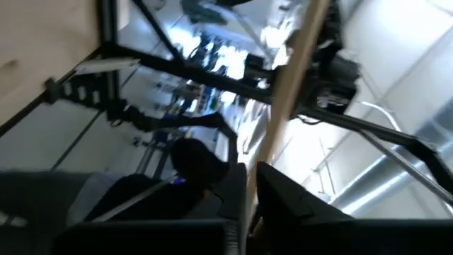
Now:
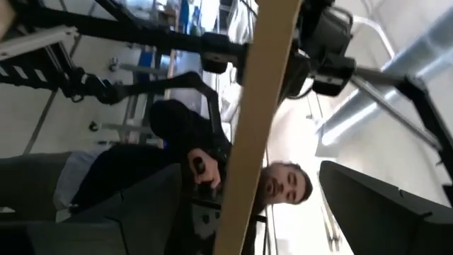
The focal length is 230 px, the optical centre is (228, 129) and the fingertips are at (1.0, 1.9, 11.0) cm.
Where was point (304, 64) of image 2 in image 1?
[317, 82]
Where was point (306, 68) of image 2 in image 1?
[319, 85]
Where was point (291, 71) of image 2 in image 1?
[307, 86]
